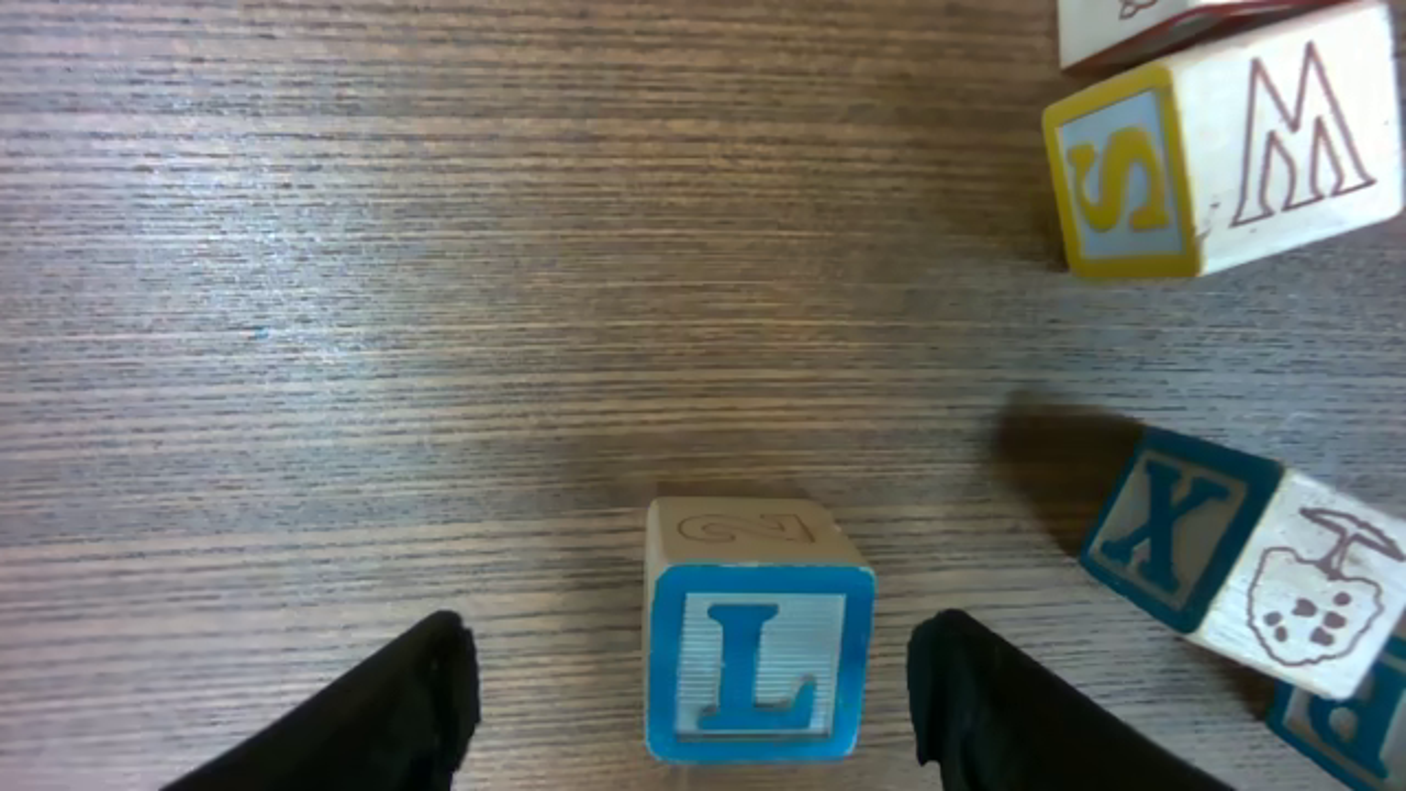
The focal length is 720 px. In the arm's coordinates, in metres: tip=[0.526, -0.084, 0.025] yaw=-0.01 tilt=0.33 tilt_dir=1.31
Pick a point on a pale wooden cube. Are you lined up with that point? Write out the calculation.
Pale wooden cube: pixel (1226, 152)
Spot straight below the gripper: (696, 639)
Offset right in the picture ≈ 0.069 m
Offset up in the picture ≈ 0.067 m
Picture right, in the arm's axes = (cos(yaw), sin(yaw)) = (cos(-0.01), sin(-0.01)) = (1.000, -0.010)
Picture up, in the arm's axes = (-sin(yaw), cos(yaw)) = (0.010, 1.000)
Move = offset right × picture right + offset up × picture up = 0.069 × (1.000, -0.010) + 0.067 × (0.010, 1.000) = (0.070, 0.066) m
New position = tip + move = (0.526, -0.084) + (0.070, 0.066) = (0.596, -0.018) m
Distance to move = √(0.070² + 0.066²) = 0.096 m
Lined up (within 0.02 m)? 0.096 ≥ 0.02, so no
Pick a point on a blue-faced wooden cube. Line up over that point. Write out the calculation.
Blue-faced wooden cube: pixel (759, 578)
Spot straight below the gripper: (696, 639)
Offset right in the picture ≈ 0.008 m
Offset up in the picture ≈ 0.008 m
Picture right, in the arm's axes = (cos(yaw), sin(yaw)) = (cos(-0.01), sin(-0.01)) = (1.000, -0.010)
Picture up, in the arm's axes = (-sin(yaw), cos(yaw)) = (0.010, 1.000)
Move = offset right × picture right + offset up × picture up = 0.008 × (1.000, -0.010) + 0.008 × (0.010, 1.000) = (0.008, 0.008) m
New position = tip + move = (0.526, -0.084) + (0.008, 0.008) = (0.534, -0.076) m
Distance to move = √(0.008² + 0.008²) = 0.011 m
Already lined up (within 0.02 m)? 0.011 < 0.02, so yes
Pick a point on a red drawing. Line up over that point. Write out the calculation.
Red drawing: pixel (1310, 633)
Spot straight below the gripper: (696, 639)
Offset right in the picture ≈ 0.094 m
Offset up in the picture ≈ -0.003 m
Picture right, in the arm's axes = (cos(yaw), sin(yaw)) = (cos(-0.01), sin(-0.01)) = (1.000, -0.010)
Picture up, in the arm's axes = (-sin(yaw), cos(yaw)) = (0.010, 1.000)
Move = offset right × picture right + offset up × picture up = 0.094 × (1.000, -0.010) + (-0.003) × (0.010, 1.000) = (0.094, -0.004) m
New position = tip + move = (0.526, -0.084) + (0.094, -0.004) = (0.620, -0.088) m
Distance to move = √(0.094² + (-0.004)²) = 0.094 m
Already lined up (within 0.02 m)? 0.094 ≥ 0.02, so no
